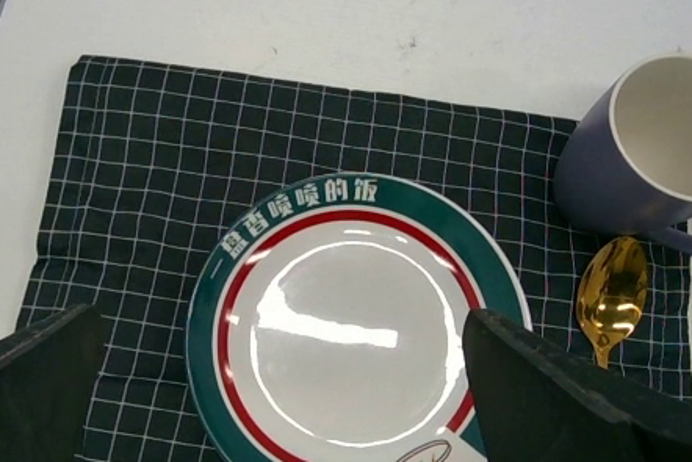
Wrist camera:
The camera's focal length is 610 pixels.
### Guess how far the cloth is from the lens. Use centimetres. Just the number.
38.6

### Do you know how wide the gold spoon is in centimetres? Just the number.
3.9

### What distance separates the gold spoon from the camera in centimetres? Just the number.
35.5

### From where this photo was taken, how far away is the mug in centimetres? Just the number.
33.9

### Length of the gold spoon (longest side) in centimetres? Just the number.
6.3

